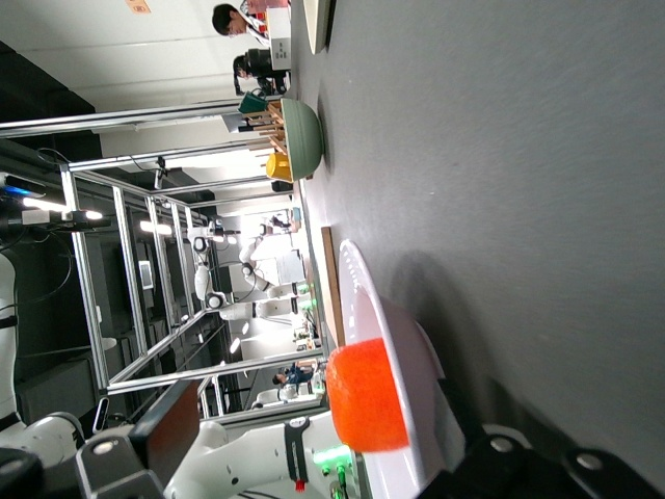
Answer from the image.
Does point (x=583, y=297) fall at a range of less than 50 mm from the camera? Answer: Nope.
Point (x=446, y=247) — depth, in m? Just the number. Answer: 0.184
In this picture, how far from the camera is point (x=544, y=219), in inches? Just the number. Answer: 4.3
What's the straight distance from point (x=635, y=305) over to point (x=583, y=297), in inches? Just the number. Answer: 0.6
